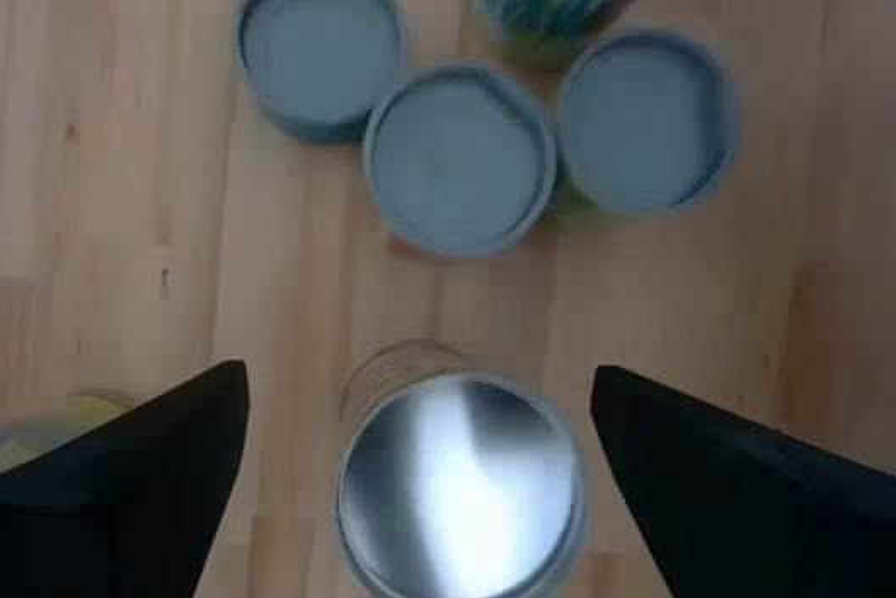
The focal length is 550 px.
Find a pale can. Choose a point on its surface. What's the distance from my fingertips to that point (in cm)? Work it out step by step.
Where the fingertips would meet: at (434, 394), depth ≈ 11.0 cm
Pale can: at (460, 483), depth ≈ 13.6 cm
Forward = object depth - fingertip depth = 13.6 - 11.0 = 2.6 cm
Right of the fingertips ≈ 0.9 cm
Down from the fingertips ≈ 2.6 cm
Distance = sqrt(forward^2 + right^2 + down^2) = sqrt(2.6^2 + 0.9^2 + 2.6^2) = 3.8 cm
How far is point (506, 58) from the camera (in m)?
0.235
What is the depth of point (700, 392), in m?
0.242
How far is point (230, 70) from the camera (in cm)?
22.7
